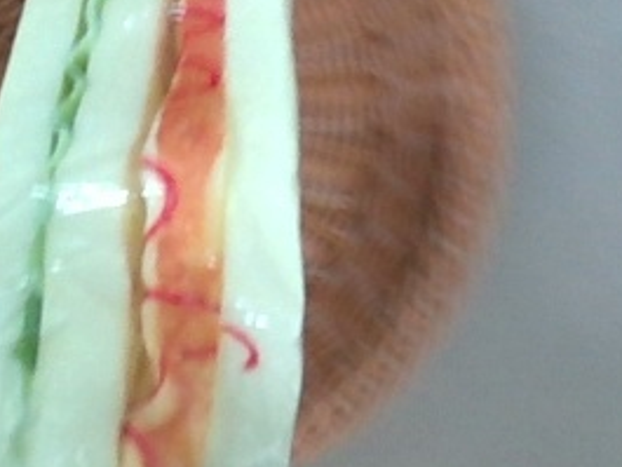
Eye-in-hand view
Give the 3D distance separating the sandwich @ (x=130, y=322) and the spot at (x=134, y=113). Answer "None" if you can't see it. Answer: 3.1 centimeters.
